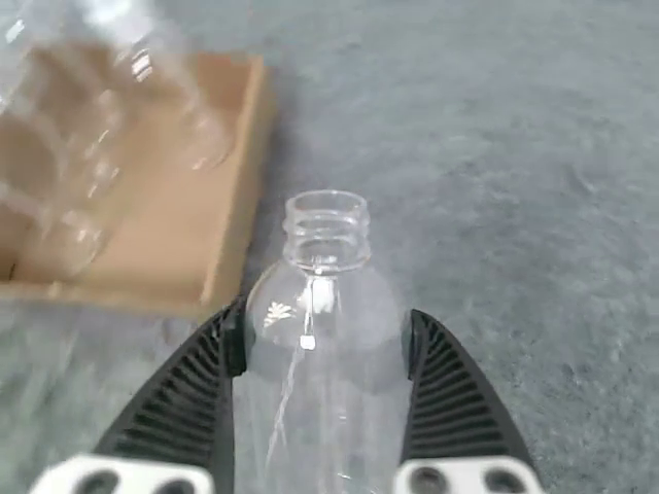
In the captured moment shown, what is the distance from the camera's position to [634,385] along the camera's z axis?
27.6 centimetres

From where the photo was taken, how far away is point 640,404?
0.885ft

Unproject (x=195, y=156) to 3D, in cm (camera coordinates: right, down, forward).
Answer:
(-10.8, -6.8, 34.7)

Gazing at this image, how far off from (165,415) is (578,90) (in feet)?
1.300

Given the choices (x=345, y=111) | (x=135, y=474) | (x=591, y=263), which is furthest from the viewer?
(x=345, y=111)

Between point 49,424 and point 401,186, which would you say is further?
point 401,186

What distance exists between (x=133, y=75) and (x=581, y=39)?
0.364 m

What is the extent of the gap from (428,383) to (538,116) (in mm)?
323

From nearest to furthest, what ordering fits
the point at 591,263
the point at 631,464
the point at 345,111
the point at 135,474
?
the point at 135,474 → the point at 631,464 → the point at 591,263 → the point at 345,111

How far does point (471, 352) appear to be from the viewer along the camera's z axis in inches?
11.06

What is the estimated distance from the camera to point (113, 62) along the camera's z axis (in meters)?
0.331

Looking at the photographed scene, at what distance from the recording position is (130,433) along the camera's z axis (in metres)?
0.085

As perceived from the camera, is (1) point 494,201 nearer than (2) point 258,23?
Yes

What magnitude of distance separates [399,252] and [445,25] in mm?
222

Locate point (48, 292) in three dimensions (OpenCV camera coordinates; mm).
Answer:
(-167, 26, 268)

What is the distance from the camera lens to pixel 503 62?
0.386 meters

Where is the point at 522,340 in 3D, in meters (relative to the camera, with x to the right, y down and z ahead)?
(0.114, 0.058, 0.292)

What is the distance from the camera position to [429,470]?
0.249 ft

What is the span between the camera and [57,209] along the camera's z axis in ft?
1.098

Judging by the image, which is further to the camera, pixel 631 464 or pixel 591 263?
pixel 591 263

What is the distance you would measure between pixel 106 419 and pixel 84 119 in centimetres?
22.6

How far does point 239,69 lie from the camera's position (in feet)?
1.028

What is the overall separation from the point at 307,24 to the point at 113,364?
0.311 m
